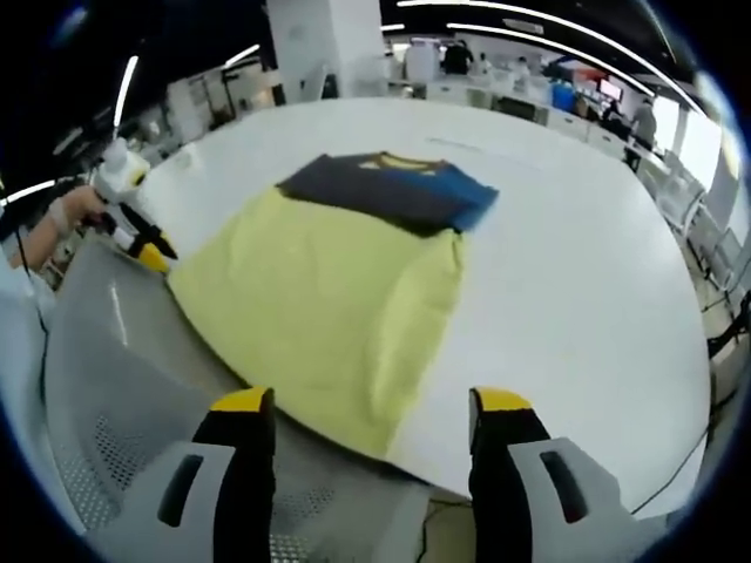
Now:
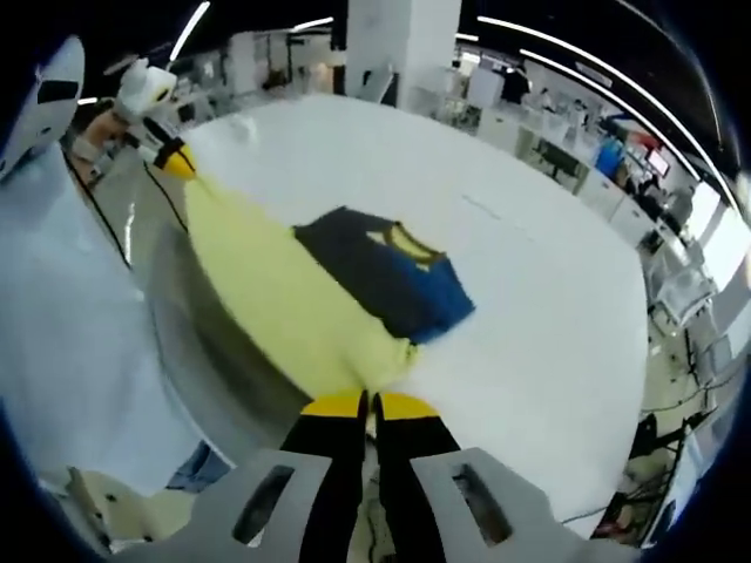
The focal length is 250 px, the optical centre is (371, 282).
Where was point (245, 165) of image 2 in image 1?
[191, 183]
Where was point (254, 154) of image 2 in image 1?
[199, 171]
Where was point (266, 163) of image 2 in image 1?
[211, 173]
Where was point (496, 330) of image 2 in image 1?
[532, 253]
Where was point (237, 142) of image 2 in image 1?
[183, 169]
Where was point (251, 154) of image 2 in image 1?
[196, 172]
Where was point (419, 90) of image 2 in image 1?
[358, 83]
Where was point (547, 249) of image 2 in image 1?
[542, 167]
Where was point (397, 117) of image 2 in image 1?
[341, 103]
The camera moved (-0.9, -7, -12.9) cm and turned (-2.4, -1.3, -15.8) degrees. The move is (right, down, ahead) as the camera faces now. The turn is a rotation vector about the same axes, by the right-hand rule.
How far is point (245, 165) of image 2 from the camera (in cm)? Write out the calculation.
In image 1: (191, 183)
Lens distortion: too large to triangulate
Estimated depth ≈ 68.3 cm
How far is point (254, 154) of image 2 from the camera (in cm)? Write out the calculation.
In image 1: (199, 171)
Lens distortion: too large to triangulate
Estimated depth ≈ 74.6 cm
